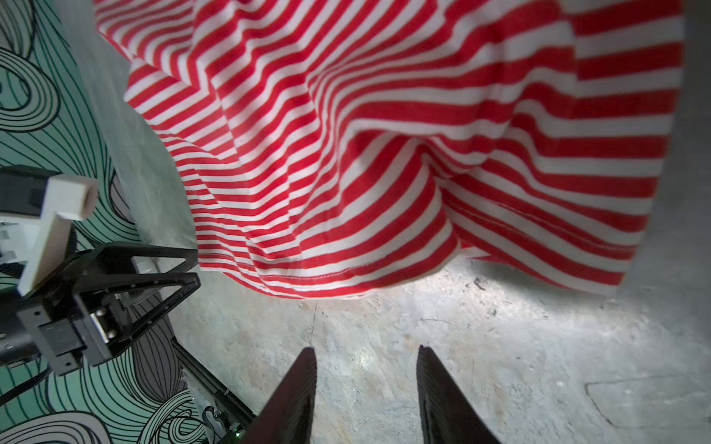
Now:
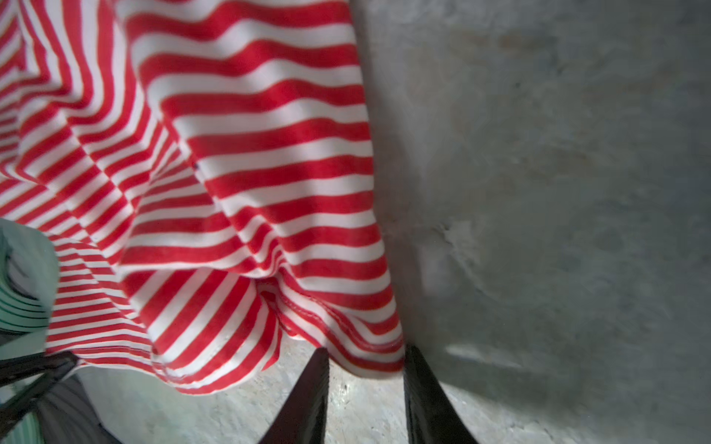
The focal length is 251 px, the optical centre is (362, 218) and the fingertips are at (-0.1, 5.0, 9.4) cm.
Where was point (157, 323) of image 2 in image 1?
[371, 191]
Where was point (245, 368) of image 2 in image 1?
[432, 261]
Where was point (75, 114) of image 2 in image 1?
[242, 7]
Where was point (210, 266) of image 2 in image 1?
[441, 136]
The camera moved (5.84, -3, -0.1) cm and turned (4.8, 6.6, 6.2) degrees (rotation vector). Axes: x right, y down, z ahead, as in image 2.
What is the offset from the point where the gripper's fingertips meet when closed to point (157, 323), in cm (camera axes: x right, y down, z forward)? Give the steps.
Match in image 1: (371, 191)
Lens distortion: small
With the camera's turn undone = (371, 191) rotated by (-4.8, -6.6, -6.2) degrees = (340, 213)
Parallax in x = 340 − 157 = 183 px
Pixels from centre = 340 − 362 = -22 px
Depth = (focal length × move right − pixels from centre × move ahead) ÷ parallax = (251 × 5.84 − (-22) × (-0.1)) ÷ 183 = (1465.84 − 2.2) ÷ 183 = 1463.64 ÷ 183 = 8.0 cm
Right of the camera ≈ -6.6 cm
Down from the camera ≈ 3.2 cm
From the fingertips = (right, down, depth) − fingertips = (-6.6, 3.2, 8.0) − (-0.1, 5.0, 9.4) = (-6.5, -1.8, -1.4) cm
Would the fingertips close on that exact spot? no
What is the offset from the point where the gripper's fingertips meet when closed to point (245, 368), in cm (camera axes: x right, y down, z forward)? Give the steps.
Match in image 1: (432, 261)
Lens distortion: small
With the camera's turn undone = (432, 261) rotated by (-4.8, -6.6, -6.2) degrees = (408, 275)
Parallax in x = 408 − 245 = 163 px
Pixels from centre = 408 − 362 = 46 px
Depth = (focal length × move right − pixels from centre × move ahead) ÷ parallax = (251 × 5.84 − 46 × (-0.1)) ÷ 163 = (1465.84 − (-4.6)) ÷ 163 = 1470.44 ÷ 163 = 9.0 cm
Right of the camera ≈ -4.3 cm
Down from the camera ≈ 5.1 cm
From the fingertips = (right, down, depth) − fingertips = (-4.3, 5.1, 9.0) − (-0.1, 5.0, 9.4) = (-4.2, 0.1, -0.4) cm
Would the fingertips close on that exact spot? maybe
